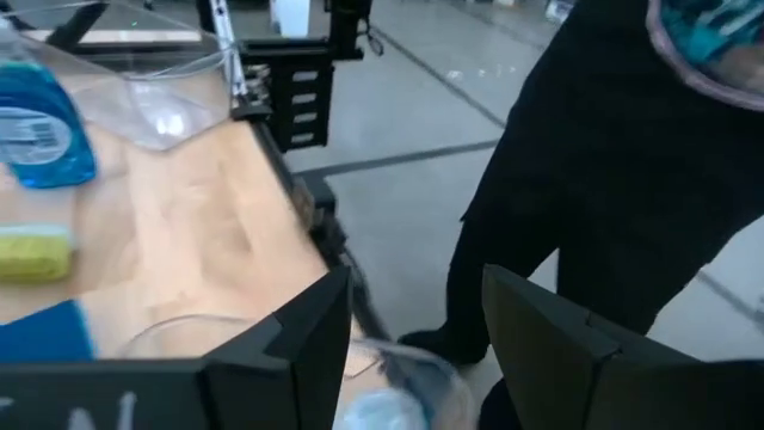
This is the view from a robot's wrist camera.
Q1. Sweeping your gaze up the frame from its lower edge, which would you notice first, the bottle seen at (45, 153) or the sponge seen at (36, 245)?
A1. The sponge

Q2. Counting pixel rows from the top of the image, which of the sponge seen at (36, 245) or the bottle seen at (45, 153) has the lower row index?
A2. The bottle

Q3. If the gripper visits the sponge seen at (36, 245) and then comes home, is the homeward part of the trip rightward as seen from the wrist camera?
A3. Yes

